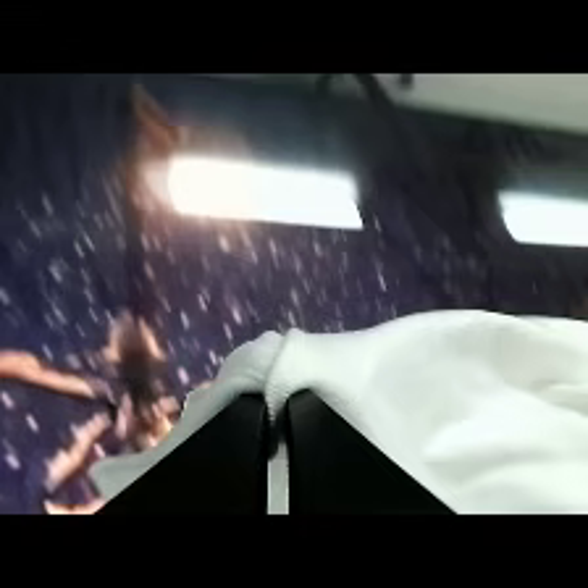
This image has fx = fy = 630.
Looking through the camera, pixel x=240, y=321 is about 25.8 inches away.
The camera is separated from pixel x=547, y=313 by 30.6 inches.
The Euclidean distance from pixel x=269, y=206 to pixel x=240, y=321 measures 6.4 inches.
In terms of distance to the camera, between pixel x=206, y=211 and pixel x=450, y=195 the larger belongs to pixel x=450, y=195.
